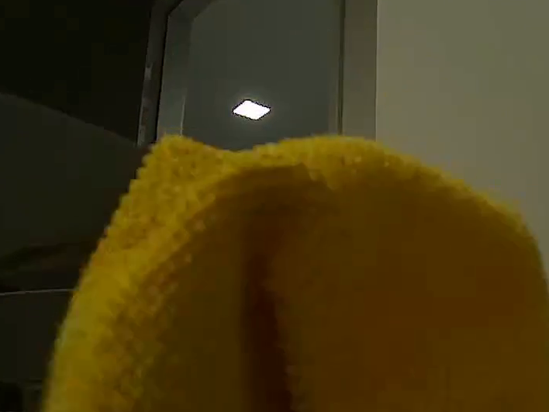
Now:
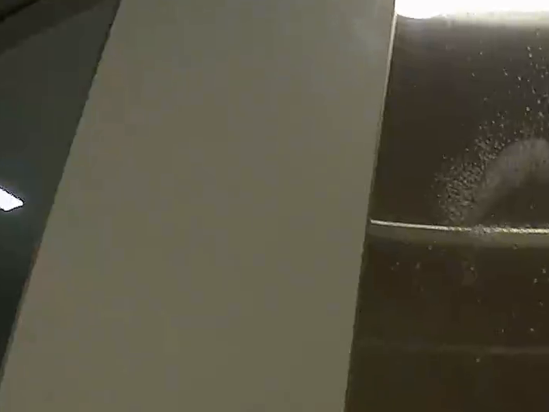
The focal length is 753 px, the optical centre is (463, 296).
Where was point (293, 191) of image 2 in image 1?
[545, 2]
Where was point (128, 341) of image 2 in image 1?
[459, 125]
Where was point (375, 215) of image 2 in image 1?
out of view
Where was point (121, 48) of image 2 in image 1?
out of view
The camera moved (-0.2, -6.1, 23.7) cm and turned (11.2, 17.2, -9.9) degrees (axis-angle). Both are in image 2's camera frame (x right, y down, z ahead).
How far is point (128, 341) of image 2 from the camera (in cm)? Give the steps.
In image 1: (459, 125)
Lens distortion: too large to triangulate
Depth by eye ≈ 39.5 cm
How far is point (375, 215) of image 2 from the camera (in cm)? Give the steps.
In image 1: out of view, so can't triangulate
Depth by eye ≈ 28.6 cm
